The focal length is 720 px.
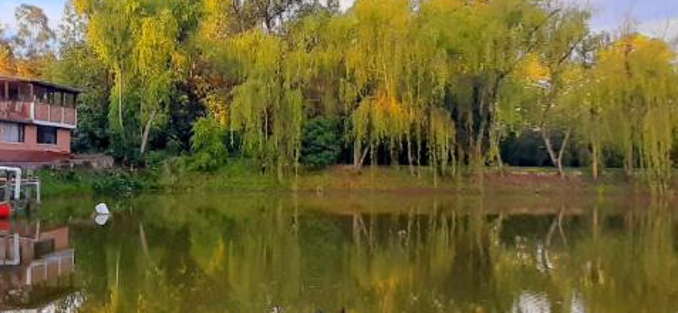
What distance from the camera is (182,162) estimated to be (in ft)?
99.7

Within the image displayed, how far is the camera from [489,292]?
9.59 m

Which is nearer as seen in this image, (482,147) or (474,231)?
(474,231)

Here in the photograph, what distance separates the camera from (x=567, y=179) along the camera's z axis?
32340 mm

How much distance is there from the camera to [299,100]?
2988cm

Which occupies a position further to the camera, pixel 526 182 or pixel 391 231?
pixel 526 182

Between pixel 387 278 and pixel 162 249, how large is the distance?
440 centimetres

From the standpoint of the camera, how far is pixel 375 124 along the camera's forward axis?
2971cm

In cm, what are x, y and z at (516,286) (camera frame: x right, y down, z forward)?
(227, 171, 1011)

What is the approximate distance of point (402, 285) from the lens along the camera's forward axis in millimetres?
9863

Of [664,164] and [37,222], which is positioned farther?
[664,164]

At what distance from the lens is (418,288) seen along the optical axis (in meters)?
9.68

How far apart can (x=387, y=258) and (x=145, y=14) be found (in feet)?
68.4

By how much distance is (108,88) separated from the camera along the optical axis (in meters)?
32.5

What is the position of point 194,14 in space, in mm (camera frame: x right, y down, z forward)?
(-6438, -6289, 31533)

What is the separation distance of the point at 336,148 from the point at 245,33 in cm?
652

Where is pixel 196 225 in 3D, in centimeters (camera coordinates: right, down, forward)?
(-342, 165, 1706)

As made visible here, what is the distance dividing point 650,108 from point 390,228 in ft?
56.1

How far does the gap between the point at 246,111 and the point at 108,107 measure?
23.0 ft

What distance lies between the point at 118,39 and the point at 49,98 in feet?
12.7

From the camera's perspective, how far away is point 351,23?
30.0 meters
